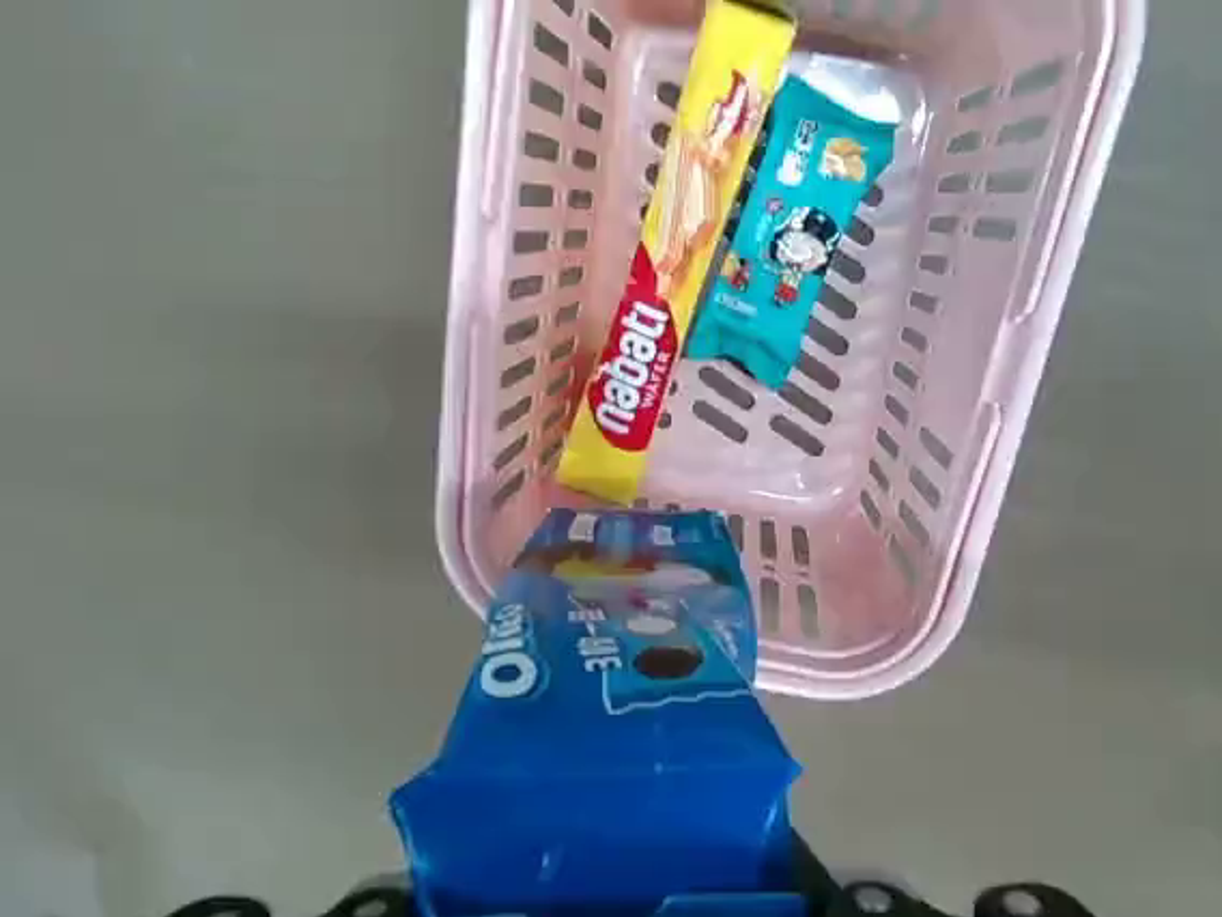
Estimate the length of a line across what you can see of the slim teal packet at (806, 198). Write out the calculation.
Real size ~ 12.1 cm
Endpoints: (743, 365), (842, 106)
Size in the image = sqrt((842 - 743)**2 + (365 - 106)**2) = 277 px
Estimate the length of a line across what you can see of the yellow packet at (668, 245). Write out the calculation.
Real size ~ 2.8 cm
Endpoints: (642, 237), (711, 260)
Size in the image = sqrt((711 - 642)**2 + (260 - 237)**2) = 73 px
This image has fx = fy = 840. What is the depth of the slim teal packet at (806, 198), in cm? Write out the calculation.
Depth = focal length * real size / size in the image = 840 * 12.1 / 277 = 36.7 cm
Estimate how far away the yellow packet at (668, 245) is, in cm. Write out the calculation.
Depth = focal length * real size / size in the image = 840 * 2.8 / 73 = 32.2 cm
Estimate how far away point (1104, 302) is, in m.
0.411
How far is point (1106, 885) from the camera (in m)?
0.532
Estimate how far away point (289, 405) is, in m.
0.452
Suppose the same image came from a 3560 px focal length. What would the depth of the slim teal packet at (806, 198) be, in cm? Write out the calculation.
Depth = focal length * real size / size in the image = 3560 * 12.1 / 277 = 155.5 cm
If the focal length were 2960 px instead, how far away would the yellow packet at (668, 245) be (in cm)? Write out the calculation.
Depth = focal length * real size / size in the image = 2960 * 2.8 / 73 = 113.5 cm
